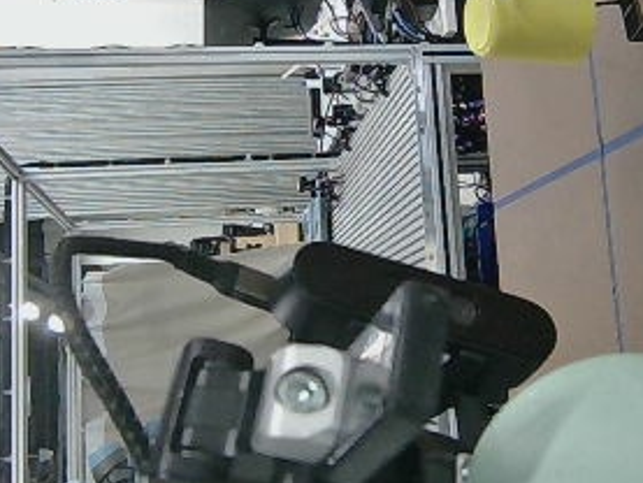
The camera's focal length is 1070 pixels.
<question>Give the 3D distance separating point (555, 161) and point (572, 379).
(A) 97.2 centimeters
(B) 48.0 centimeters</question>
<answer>A</answer>
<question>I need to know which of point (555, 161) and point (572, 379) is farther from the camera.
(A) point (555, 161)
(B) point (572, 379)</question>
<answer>A</answer>
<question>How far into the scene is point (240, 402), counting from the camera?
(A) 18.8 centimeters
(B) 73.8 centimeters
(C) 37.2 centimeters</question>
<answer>A</answer>
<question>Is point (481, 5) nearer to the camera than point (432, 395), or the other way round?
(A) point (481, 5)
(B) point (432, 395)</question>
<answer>B</answer>
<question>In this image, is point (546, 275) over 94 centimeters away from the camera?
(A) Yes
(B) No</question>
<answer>A</answer>
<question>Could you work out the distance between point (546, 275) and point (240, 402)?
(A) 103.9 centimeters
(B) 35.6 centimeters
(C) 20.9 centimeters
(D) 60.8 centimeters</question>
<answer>A</answer>
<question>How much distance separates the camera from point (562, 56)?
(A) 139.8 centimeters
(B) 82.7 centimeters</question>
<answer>B</answer>
